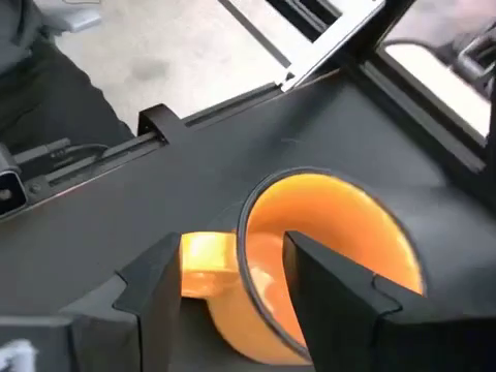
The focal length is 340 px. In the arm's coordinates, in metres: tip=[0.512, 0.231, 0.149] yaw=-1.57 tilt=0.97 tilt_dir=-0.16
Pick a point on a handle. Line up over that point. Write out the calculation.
Handle: pixel (204, 257)
Where the gripper would land: (167, 330)
Error right in the image ≈ 0.006 m
Error up in the image ≈ 0.020 m
Image right, in the arm's axes = (cos(yaw), sin(yaw)) = (cos(-1.57), sin(-1.57)) = (0.001, -1.000)
Image up, in the arm's axes = (-sin(yaw), cos(yaw)) = (1.000, 0.001)
Move = error right * image right + error up * image up = 0.006 * (0.001, -1.000) + 0.020 * (1.000, 0.001) = (0.020, -0.006) m
New position = tip + move = (0.512, 0.231) + (0.020, -0.006) = (0.532, 0.225) m
Length of the move = sqrt(0.020^2 + (-0.006)^2) = 0.021 m
Lined up already (within 0.02 m)? 0.021 >= 0.02, so no
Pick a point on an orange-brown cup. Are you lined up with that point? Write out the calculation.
Orange-brown cup: pixel (338, 215)
Where the gripper would land: (167, 330)
Error right in the image ≈ 0.088 m
Error up in the image ≈ 0.053 m
Image right, in the arm's axes = (cos(yaw), sin(yaw)) = (cos(-1.57), sin(-1.57)) = (0.001, -1.000)
Image up, in the arm's axes = (-sin(yaw), cos(yaw)) = (1.000, 0.001)
Move = error right * image right + error up * image up = 0.088 * (0.001, -1.000) + 0.053 * (1.000, 0.001) = (0.053, -0.088) m
New position = tip + move = (0.512, 0.231) + (0.053, -0.088) = (0.565, 0.143) m
Length of the move = sqrt(0.053^2 + (-0.088)^2) = 0.103 m
Lined up (within 0.02 m)? 0.103 >= 0.02, so no
